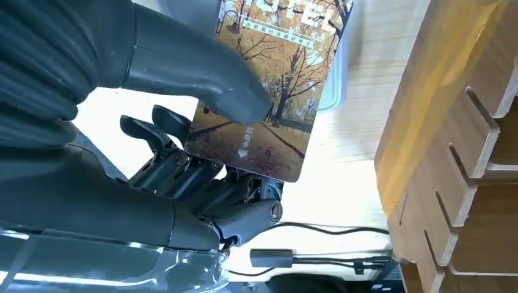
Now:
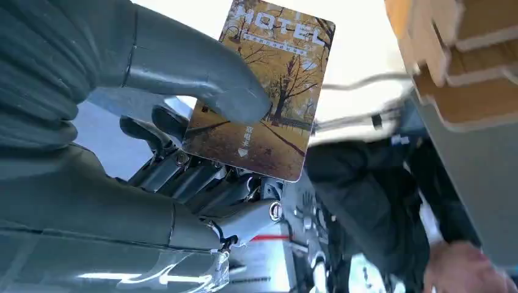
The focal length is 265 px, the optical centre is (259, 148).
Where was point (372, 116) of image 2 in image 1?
[355, 263]
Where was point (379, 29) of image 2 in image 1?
[369, 190]
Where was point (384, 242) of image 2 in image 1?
out of view
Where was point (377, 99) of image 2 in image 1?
[362, 246]
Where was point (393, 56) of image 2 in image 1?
[381, 214]
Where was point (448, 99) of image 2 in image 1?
out of view
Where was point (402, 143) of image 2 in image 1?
[382, 289]
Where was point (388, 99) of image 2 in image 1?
[373, 248]
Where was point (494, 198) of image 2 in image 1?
out of view
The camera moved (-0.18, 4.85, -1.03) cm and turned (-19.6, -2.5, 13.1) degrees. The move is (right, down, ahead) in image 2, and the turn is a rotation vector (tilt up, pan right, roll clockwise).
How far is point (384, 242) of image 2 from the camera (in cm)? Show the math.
Same point in image 1: out of view, so can't triangulate
Estimated depth ≈ 57.9 cm
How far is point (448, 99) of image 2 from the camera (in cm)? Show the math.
Same point in image 1: out of view, so can't triangulate
Estimated depth ≈ 18.6 cm
